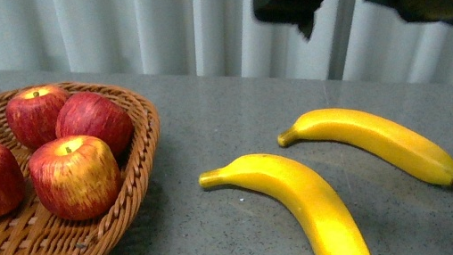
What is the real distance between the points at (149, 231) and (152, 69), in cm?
41.2
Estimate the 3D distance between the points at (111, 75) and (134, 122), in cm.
32.7
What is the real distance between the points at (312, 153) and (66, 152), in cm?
27.0
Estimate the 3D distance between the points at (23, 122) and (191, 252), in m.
0.219
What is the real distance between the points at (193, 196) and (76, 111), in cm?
13.9
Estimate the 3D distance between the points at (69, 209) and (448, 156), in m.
0.414
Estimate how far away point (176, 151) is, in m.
0.429
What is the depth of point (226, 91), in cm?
58.0
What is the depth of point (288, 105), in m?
0.531
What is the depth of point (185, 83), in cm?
61.5
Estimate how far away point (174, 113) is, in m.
0.514
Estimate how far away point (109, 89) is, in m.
0.418
